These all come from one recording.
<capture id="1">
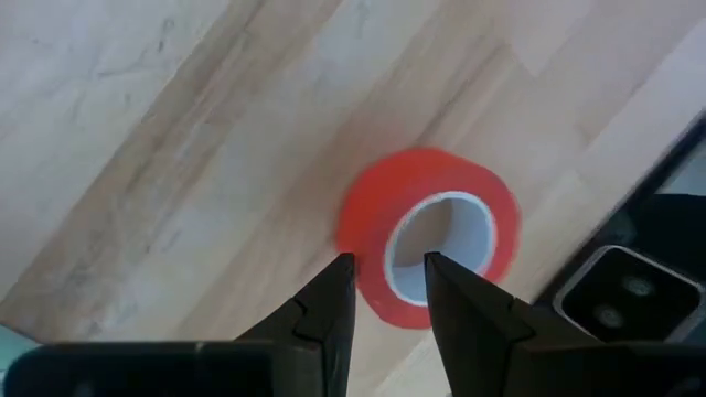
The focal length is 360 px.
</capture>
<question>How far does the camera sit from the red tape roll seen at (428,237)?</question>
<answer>That's 145 mm.</answer>
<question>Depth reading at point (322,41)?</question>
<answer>107 mm from the camera.</answer>
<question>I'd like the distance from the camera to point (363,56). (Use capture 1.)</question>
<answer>Estimated at 113 mm.</answer>
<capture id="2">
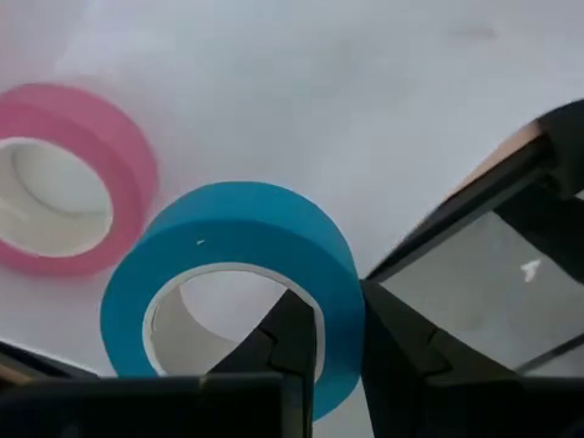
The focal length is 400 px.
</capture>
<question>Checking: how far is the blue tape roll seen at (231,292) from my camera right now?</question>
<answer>Roughly 170 mm from the viewpoint.</answer>
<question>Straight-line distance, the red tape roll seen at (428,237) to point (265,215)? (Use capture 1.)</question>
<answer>Close to 65 mm.</answer>
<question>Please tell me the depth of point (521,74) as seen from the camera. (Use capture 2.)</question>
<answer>Approximately 151 mm.</answer>
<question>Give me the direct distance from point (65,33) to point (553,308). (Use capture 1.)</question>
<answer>roughly 210 mm</answer>
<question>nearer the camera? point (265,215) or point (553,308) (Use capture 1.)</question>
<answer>Point (265,215) is closer.</answer>
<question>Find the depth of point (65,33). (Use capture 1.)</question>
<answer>88 mm, roughly.</answer>
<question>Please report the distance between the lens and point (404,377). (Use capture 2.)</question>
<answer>66 mm or so.</answer>
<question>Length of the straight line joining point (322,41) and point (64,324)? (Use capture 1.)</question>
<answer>It's about 121 mm.</answer>
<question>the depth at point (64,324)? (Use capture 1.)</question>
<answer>Depth: 113 mm.</answer>
